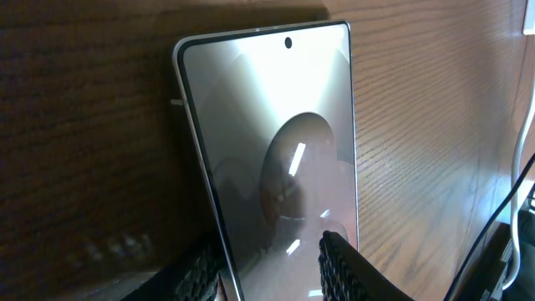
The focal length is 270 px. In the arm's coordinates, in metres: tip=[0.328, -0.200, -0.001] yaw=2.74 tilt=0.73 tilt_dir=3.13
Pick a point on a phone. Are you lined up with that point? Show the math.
Phone: at (264, 76)
Where the gripper would land, going straight down: (258, 241)
Error right in the image ≈ 0.002 m
Error up in the image ≈ 0.059 m
Image right, in the arm's axes = (cos(yaw), sin(yaw)) = (cos(2.74), sin(2.74)) = (-0.920, 0.391)
Image up, in the arm's axes = (-sin(yaw), cos(yaw)) = (-0.391, -0.920)
Move = error right · image right + error up · image up = 0.002 · (-0.920, 0.391) + 0.059 · (-0.391, -0.920) = (-0.025, -0.053) m
New position = tip + move = (0.328, -0.200) + (-0.025, -0.053) = (0.303, -0.253) m
Distance to move = √((-0.025)² + (-0.053)²) = 0.059 m
Lined up (within 0.02 m)? 0.059 ≥ 0.02, so no
